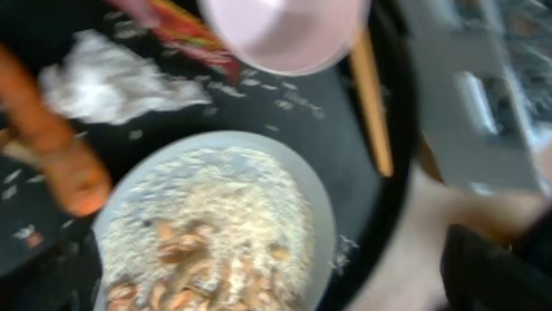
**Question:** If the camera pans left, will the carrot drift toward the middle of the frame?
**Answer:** yes

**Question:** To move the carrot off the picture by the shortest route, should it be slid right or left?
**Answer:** left

